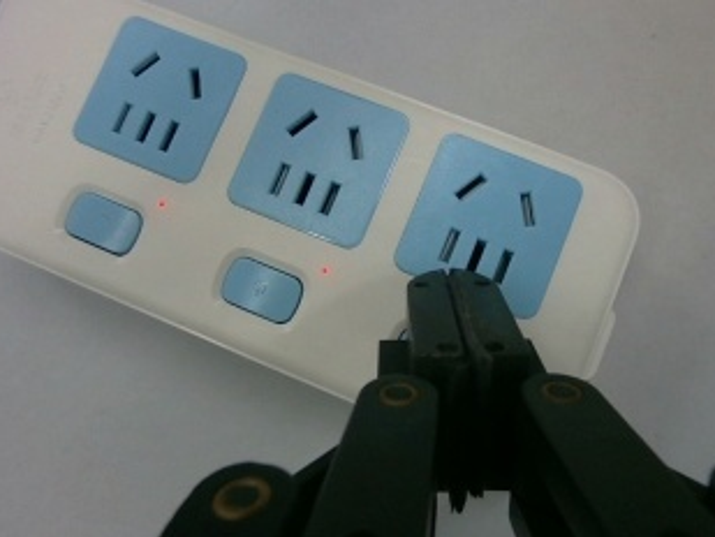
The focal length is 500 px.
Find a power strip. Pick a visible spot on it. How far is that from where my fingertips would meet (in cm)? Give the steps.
Where the fingertips would meet: pixel (450, 311), depth ~ 11.4 cm
Power strip: pixel (262, 197), depth ~ 11.6 cm
Ahead = object depth - fingertip depth = 11.6 - 11.4 = 0.2 cm
Right of the fingertips ~ -4.3 cm
Down from the fingertips ~ -2.6 cm
Straight-line distance = sqrt(ahead**2 + right**2 + down**2) = sqrt(0.2**2 + (-4.3)**2 + (-2.6)**2) = 5.0 cm
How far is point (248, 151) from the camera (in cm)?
11.8
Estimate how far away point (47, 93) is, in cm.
12.2
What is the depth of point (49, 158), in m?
0.120
